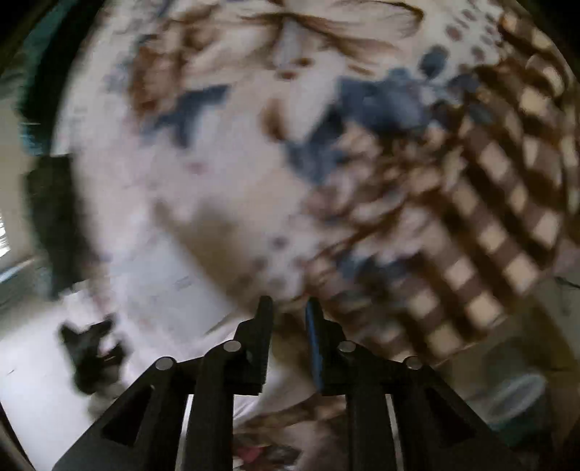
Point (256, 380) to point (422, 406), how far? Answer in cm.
5.3cm
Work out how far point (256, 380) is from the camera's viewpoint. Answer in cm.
6.3cm
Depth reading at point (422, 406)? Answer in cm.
4.1cm
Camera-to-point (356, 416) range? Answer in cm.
4.2cm
